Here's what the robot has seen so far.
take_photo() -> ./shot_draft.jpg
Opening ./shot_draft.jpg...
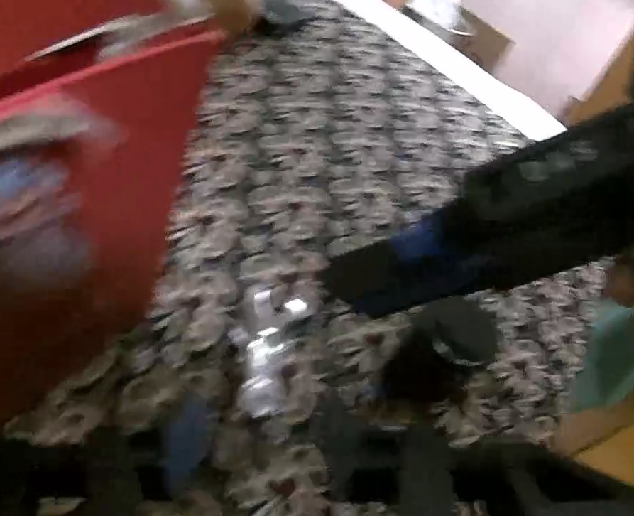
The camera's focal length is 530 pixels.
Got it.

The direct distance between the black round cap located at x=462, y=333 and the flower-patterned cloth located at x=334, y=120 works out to 19.0 cm.
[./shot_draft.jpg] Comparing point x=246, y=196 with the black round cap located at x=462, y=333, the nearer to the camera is the black round cap located at x=462, y=333.
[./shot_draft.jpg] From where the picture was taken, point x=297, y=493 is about 18.6 cm away.
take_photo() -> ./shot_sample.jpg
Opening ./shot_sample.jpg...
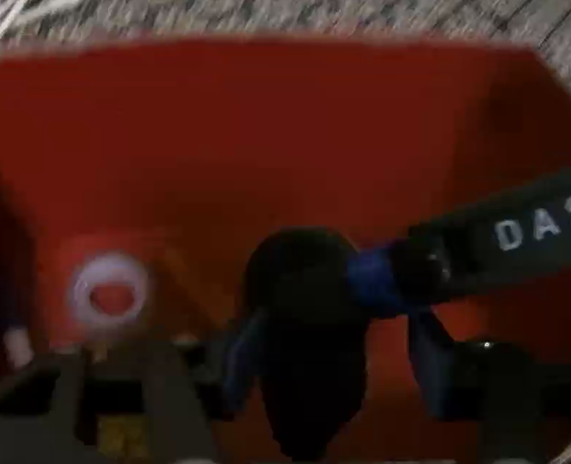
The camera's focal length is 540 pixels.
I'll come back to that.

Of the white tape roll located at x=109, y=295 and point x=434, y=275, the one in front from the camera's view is point x=434, y=275.
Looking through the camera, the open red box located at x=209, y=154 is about 25.6 cm away.
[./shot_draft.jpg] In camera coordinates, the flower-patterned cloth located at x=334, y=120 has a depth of 35.6 cm.
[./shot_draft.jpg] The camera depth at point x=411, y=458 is 8.6 cm.
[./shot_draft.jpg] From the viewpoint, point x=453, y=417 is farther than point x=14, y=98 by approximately 14.7 cm.
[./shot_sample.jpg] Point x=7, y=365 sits 22.9 cm from the camera.
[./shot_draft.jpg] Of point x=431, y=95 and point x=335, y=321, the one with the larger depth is point x=431, y=95.
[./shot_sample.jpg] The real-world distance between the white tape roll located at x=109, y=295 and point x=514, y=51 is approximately 24.6 cm.
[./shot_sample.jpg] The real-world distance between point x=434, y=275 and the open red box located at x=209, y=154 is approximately 16.4 cm.
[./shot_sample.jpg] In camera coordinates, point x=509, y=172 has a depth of 28.9 cm.
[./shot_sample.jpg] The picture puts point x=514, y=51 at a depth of 25.3 cm.
